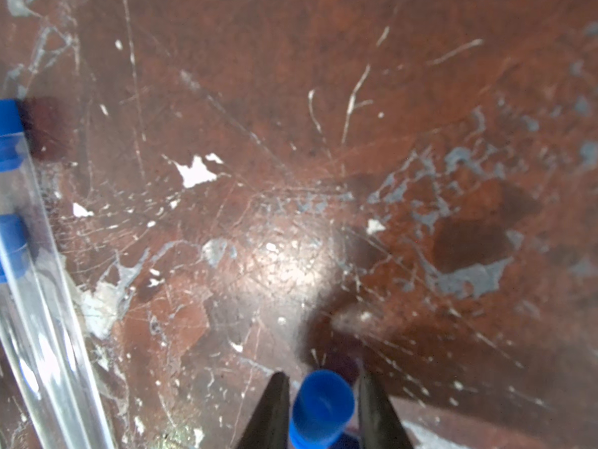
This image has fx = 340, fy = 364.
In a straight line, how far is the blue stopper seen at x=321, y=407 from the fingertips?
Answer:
6 millimetres
